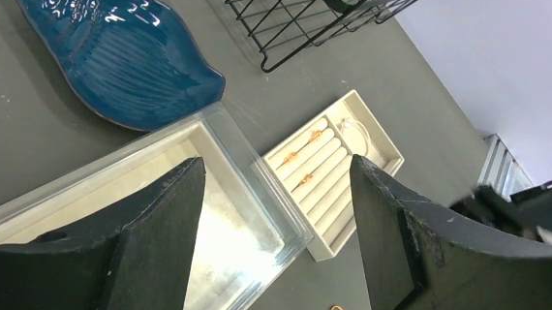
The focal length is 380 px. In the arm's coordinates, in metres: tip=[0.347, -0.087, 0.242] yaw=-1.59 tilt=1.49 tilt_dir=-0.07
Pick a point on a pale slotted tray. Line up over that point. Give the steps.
Pale slotted tray: at (331, 205)
Where the gripper would land: (126, 273)
Error right in the picture ~ 0.221 m
Error up in the picture ~ 0.105 m
Picture right, in the arm's axes = (cos(yaw), sin(yaw)) = (cos(-1.59), sin(-1.59)) = (-0.019, -1.000)
Picture up, in the arm's axes = (-sin(yaw), cos(yaw)) = (1.000, -0.019)
Move = error right * picture right + error up * picture up = 0.221 * (-0.019, -1.000) + 0.105 * (1.000, -0.019) = (0.101, -0.223) m
Goal = tip + move = (0.347, -0.087) + (0.101, -0.223) = (0.448, -0.310) m
Distance to move = sqrt(0.101**2 + (-0.223)**2) = 0.245 m
Already lined up (within 0.02 m)? 0.245 >= 0.02, so no
